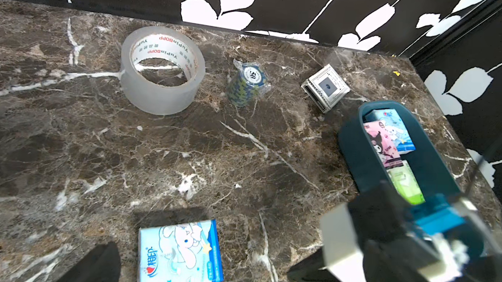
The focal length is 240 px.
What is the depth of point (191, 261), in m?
0.224
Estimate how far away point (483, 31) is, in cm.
64.7
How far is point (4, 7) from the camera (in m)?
0.287
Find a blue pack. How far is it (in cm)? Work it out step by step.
Pixel: (180, 251)
Endpoints: (139, 266), (220, 256)
Size in pixels = √((220 − 139)² + (266 − 256)²) = 82 px
True size ≈ 7.2 cm
Distance from the camera = focal length × true size ÷ size in pixels = 240 × 7.2 ÷ 82 = 21.1 cm
